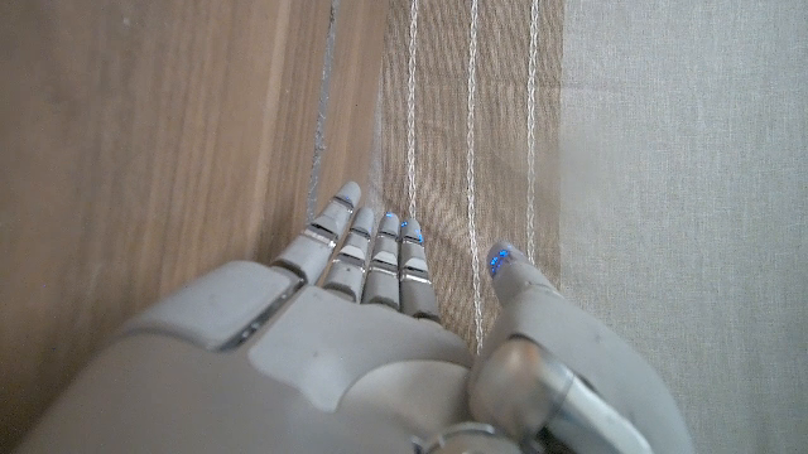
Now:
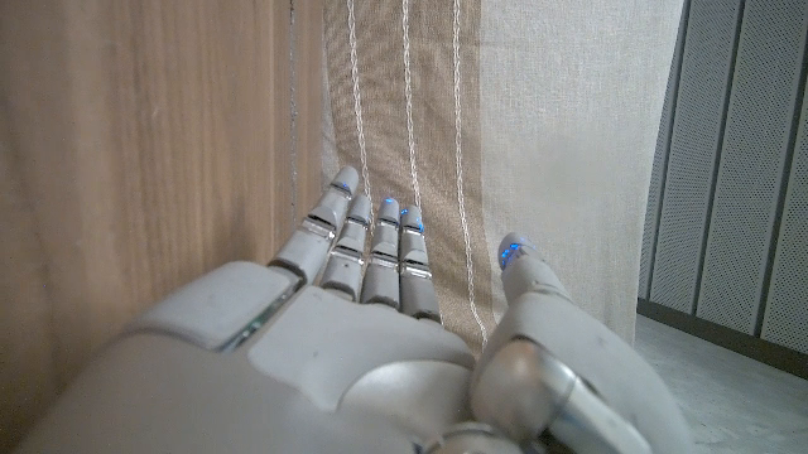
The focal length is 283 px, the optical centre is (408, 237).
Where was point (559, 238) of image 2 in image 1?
[676, 335]
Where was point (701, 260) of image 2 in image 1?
out of view
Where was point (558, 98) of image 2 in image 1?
[668, 149]
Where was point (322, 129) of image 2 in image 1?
[369, 176]
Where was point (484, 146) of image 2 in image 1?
[564, 204]
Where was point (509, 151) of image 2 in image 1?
[599, 212]
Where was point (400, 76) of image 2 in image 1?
[463, 121]
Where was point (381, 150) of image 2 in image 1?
[434, 202]
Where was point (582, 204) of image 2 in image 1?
[710, 290]
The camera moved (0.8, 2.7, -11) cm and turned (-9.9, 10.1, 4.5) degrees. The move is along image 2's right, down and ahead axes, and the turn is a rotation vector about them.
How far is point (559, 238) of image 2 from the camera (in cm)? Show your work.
Same point in image 1: (676, 335)
Lens distortion: small
Corrected for the turn = (676, 335) rotated by (9.9, -10.1, -4.5) degrees = (591, 258)
Shift in x = 591 - 559 = 32 px
Pixels from centre = 591 - 408 = 183 px
Depth = (focal length * move right - pixels from centre * move ahead) / shift = (283 * 0.8 - 183 * (-11)) / 32 = (226.4 - (-2013)) / 32 = 2239.4 / 32 = 70.0 cm
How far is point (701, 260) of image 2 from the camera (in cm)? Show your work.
Same point in image 1: out of view, so can't triangulate
Depth ≈ 113.7 cm
